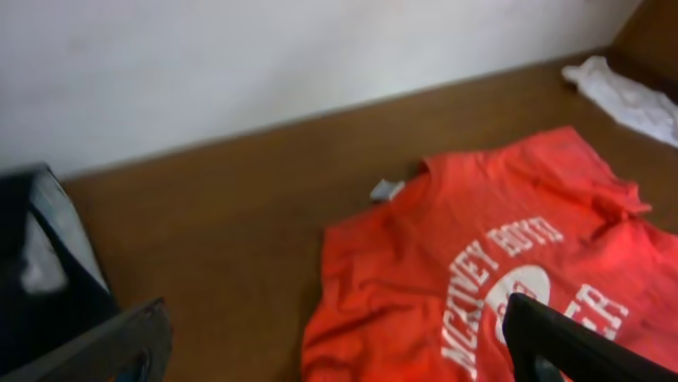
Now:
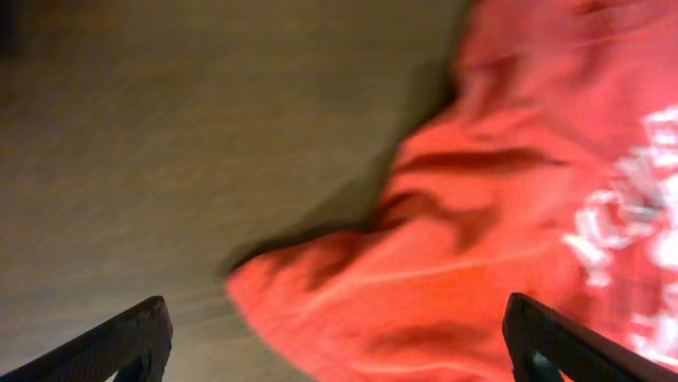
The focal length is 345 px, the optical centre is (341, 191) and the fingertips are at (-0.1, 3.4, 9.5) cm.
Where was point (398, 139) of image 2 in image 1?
[301, 331]
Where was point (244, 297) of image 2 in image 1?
out of view
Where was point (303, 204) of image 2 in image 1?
out of view
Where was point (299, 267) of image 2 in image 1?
out of view
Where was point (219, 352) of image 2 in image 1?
out of view
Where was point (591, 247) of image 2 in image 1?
[460, 352]
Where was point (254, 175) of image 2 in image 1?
out of view
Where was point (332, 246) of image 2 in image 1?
out of view
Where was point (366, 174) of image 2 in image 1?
[287, 360]
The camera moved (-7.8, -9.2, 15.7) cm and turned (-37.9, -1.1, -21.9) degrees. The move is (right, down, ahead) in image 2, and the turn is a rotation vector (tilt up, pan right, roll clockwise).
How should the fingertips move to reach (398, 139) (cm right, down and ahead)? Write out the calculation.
Same point in image 1: (301, 331)
Lens distortion: small
Corrected for the turn = (301, 331) rotated by (37.9, 1.1, 21.9) degrees = (305, 75)
Disparity in x = 305 - 398 = -93 px
Pixels from centre = 305 - 341 = -36 px
Depth = (focal length * move right - pixels from centre * move ahead) / disparity = (345 * (-7.8) - (-36) * 15.7) / (-93) = (-2691 - (-565.2)) / (-93) = -2125.8 / (-93) = 22.9 cm
Right of the camera = (x - centre x) * depth / focal length = (398 - 341) * 22.9 / 345 = 3.8 cm
Down from the camera = (y - centre y) * depth / focal length = (139 - 191) * 22.9 / 345 = -3.5 cm
Offset = (right, down, depth) - fingertips = (3.8, -3.5, 22.9) - (-0.1, 3.4, 9.5) = (3.9, -6.9, 13.4) cm
Would the fingertips close on that exact spot? no
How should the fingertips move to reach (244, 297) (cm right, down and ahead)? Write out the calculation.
Same point in image 1: out of view, so can't triangulate
Estimated depth: about 20.1 cm
Right of the camera = (x - centre x) * depth / focal length = (244 - 341) * 20.1 / 345 = -5.7 cm
Down from the camera = (y - centre y) * depth / focal length = (297 - 191) * 20.1 / 345 = 6.2 cm
Offset = (right, down, depth) - fingertips = (-5.7, 6.2, 20.1) - (-0.1, 3.4, 9.5) = (-5.6, 2.8, 10.6) cm
Would the fingertips close on that exact spot? no
